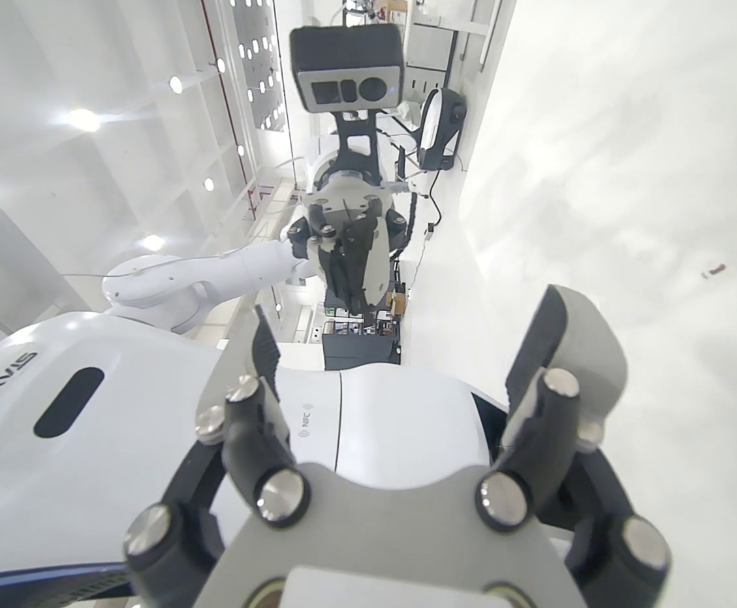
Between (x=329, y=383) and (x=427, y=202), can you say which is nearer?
(x=329, y=383)

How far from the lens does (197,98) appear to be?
204.89 inches

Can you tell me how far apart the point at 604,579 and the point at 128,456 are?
0.402m

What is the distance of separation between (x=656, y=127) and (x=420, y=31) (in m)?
3.498

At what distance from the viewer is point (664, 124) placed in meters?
0.176

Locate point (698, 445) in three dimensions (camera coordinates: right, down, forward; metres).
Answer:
(0.193, 0.082, 0.155)

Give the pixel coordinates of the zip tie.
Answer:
(343, 263)

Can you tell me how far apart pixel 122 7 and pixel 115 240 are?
10.095 ft

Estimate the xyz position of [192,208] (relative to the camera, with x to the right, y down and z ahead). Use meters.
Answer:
(-3.092, -1.720, 5.413)

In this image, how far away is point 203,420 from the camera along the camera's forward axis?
86mm

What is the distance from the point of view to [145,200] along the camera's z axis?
15.390 ft

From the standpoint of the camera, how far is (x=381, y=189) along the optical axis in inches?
9.54

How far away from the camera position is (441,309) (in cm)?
298.5

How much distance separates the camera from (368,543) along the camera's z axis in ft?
0.184

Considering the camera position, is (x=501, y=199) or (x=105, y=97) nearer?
(x=501, y=199)

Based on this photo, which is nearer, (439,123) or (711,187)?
(711,187)

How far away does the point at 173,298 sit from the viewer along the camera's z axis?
0.540 meters

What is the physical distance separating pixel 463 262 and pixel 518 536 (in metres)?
2.540
